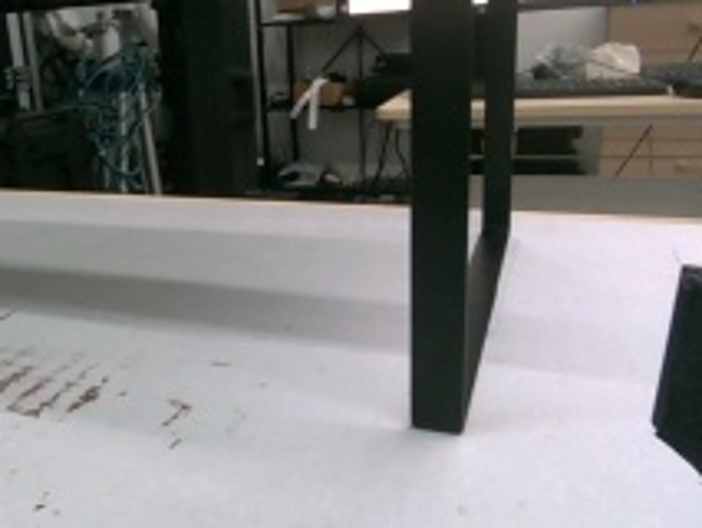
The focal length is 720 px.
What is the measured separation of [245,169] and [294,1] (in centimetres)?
97.0

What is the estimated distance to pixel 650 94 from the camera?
130.1 centimetres

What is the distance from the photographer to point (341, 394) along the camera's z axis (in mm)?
232

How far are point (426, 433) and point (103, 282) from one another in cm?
19.2

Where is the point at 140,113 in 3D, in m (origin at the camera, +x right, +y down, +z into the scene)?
(-0.731, -0.520, 2.398)

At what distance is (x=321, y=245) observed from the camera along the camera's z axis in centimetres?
38.6

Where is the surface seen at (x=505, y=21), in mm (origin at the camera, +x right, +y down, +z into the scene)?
(74, -118, 358)

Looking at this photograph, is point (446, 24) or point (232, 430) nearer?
point (446, 24)

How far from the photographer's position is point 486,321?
0.280m

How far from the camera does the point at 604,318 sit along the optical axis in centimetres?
28.7

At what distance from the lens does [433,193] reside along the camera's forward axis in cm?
18.7

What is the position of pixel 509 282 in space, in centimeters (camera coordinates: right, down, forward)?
(6.7, 0.8, 32.6)

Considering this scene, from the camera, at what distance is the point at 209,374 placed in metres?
0.245

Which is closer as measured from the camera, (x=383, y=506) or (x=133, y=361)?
(x=383, y=506)

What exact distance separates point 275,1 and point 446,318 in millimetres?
3286

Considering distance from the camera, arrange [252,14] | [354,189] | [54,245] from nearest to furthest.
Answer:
[54,245] → [252,14] → [354,189]

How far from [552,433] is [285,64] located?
3.388 metres

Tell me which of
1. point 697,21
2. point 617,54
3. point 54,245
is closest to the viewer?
point 54,245

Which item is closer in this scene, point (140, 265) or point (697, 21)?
point (140, 265)

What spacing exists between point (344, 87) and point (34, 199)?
2.674 m

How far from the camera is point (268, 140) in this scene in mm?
3305

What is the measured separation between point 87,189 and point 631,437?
2.167m

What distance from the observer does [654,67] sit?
1.535 metres
